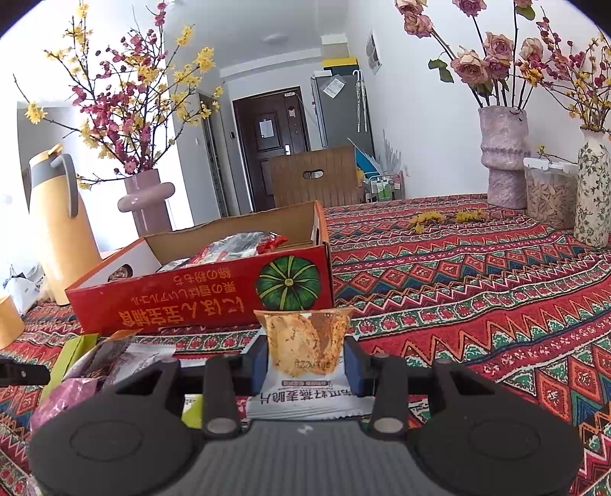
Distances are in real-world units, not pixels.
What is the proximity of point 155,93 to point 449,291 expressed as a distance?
0.759 metres

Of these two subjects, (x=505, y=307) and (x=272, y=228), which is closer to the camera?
(x=505, y=307)

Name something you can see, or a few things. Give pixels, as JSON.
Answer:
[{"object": "dark door", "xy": [273, 153]}]

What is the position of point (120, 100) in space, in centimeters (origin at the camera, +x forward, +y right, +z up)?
(40.1, -37.6, 35.4)

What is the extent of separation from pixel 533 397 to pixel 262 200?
4.959 meters

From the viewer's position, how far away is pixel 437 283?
11.16 inches

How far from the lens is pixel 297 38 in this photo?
112.62 inches

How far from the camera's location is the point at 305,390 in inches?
4.34

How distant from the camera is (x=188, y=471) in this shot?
40mm

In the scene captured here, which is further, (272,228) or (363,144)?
(363,144)

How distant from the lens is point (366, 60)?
2.122m

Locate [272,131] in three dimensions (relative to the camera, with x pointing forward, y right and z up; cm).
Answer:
(435.6, -56.6, 244.6)

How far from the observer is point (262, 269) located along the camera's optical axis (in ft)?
0.805

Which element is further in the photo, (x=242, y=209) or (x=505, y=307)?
(x=242, y=209)

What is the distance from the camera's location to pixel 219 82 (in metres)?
3.501

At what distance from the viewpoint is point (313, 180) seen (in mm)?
1220

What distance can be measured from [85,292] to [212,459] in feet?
1.052

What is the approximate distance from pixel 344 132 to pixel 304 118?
182.5 cm
